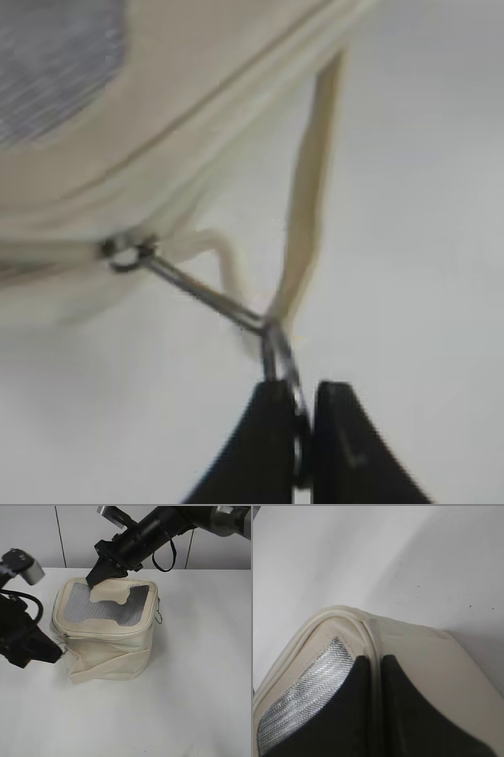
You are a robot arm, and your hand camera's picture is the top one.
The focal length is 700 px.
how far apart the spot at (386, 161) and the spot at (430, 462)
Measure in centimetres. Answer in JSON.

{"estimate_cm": 11.0}

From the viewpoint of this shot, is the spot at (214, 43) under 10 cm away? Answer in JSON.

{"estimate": false}

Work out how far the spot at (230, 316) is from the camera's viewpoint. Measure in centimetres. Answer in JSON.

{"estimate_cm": 24.1}

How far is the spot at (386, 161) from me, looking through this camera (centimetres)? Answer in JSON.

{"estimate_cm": 25.7}

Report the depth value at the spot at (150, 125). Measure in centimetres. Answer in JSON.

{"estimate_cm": 23.6}

